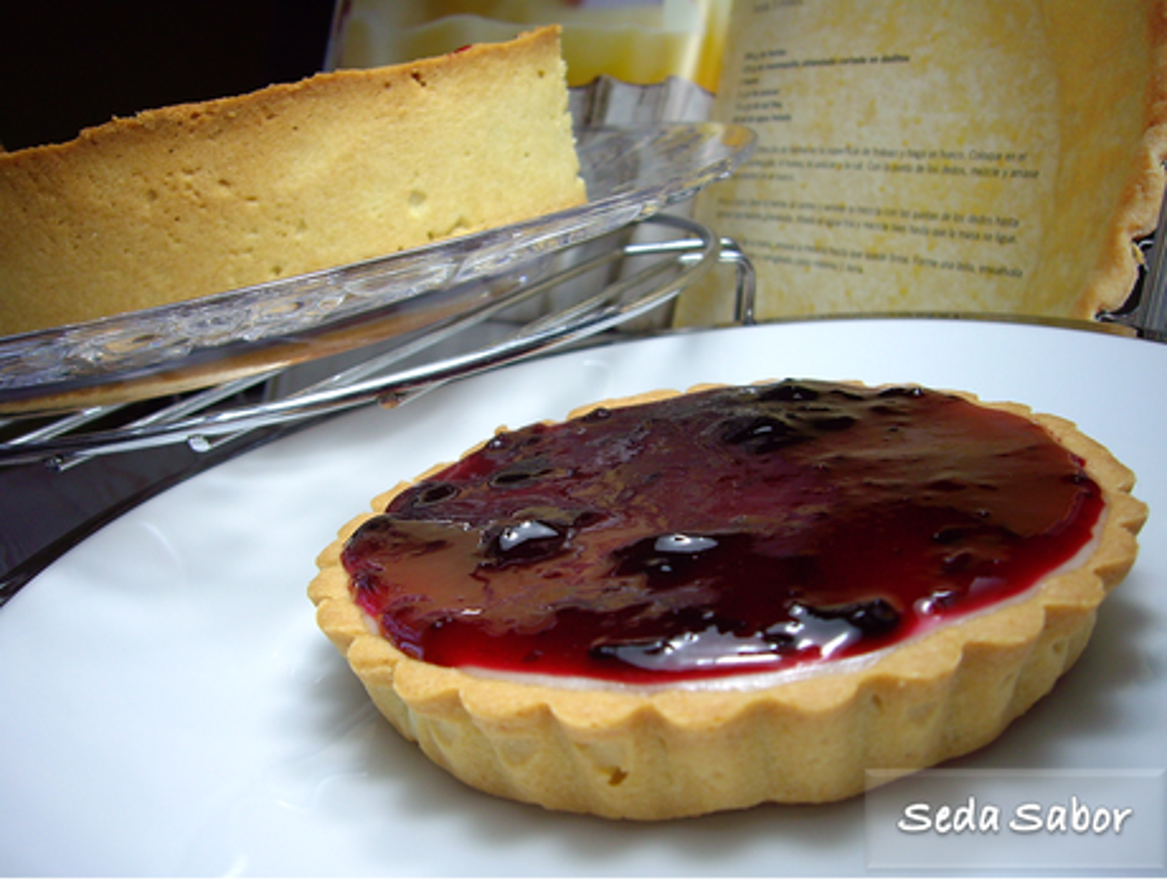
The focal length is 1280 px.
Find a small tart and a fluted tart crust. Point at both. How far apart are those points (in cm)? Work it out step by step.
Small tart: at (691, 617), depth ≈ 15.9 cm
Fluted tart crust: at (744, 701), depth ≈ 15.3 cm
Gap in the image plane ≈ 1.1 cm
Depth gap = 15.9 - 15.3 = 0.6 cm
Straight-line distance = √(gap in the image plane² + depth gap²) = √(1.1² + 0.6²) = 1.3 cm
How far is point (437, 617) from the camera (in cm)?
17.3
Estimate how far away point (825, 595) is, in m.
0.16
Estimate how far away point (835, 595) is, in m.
0.16
